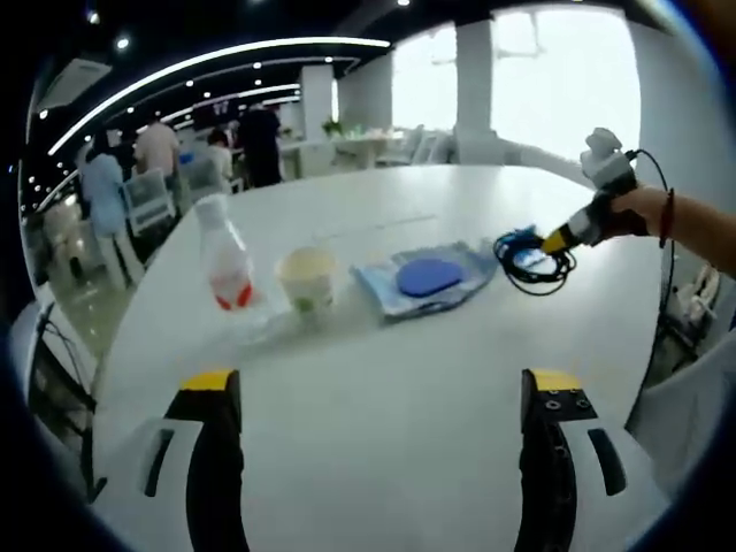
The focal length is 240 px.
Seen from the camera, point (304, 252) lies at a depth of 28 cm.
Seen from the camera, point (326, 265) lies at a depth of 28 cm.
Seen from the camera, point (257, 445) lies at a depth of 16 cm.
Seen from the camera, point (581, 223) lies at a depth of 21 cm.
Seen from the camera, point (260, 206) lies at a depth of 69 cm.
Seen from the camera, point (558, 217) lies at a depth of 62 cm.
